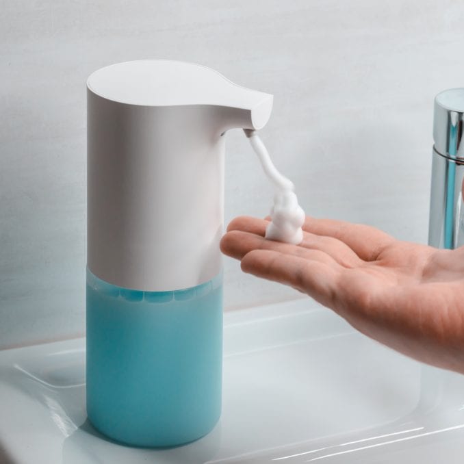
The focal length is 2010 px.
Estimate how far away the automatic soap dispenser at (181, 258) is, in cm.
102.1
